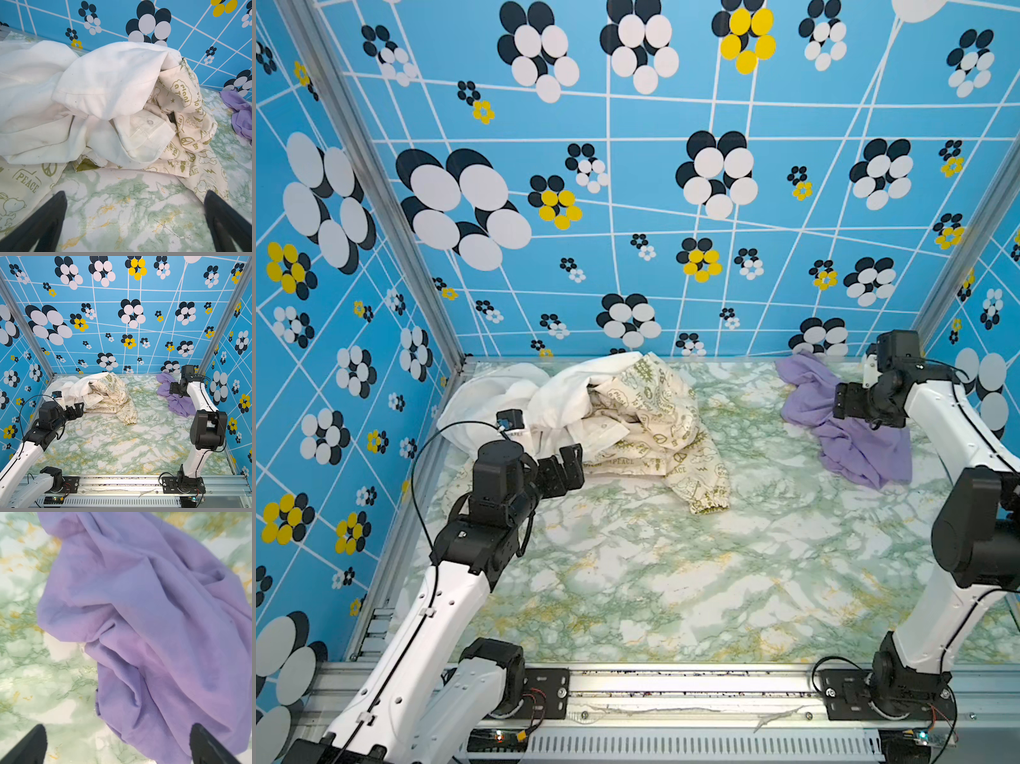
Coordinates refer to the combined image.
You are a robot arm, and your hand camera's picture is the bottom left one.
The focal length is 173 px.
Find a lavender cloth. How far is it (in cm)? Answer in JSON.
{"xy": [151, 604], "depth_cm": 15.9}
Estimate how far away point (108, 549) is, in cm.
19.2
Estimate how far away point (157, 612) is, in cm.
15.6
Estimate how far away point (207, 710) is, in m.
0.151
